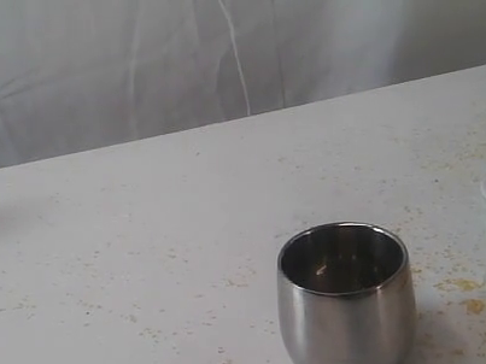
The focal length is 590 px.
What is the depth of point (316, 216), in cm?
48.7
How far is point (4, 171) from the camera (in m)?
0.72
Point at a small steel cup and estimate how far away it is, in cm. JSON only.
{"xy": [329, 265], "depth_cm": 34.2}
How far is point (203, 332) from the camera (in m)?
0.39
